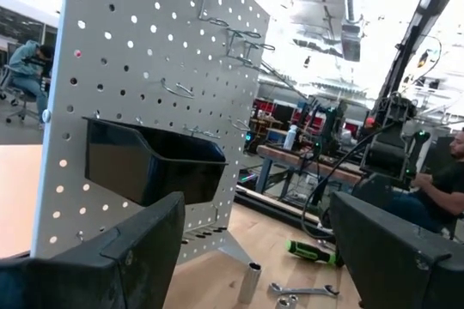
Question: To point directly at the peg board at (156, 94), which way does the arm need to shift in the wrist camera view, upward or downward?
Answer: up

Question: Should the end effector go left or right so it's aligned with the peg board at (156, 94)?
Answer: left

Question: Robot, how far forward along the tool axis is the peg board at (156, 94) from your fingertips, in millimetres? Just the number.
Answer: 242

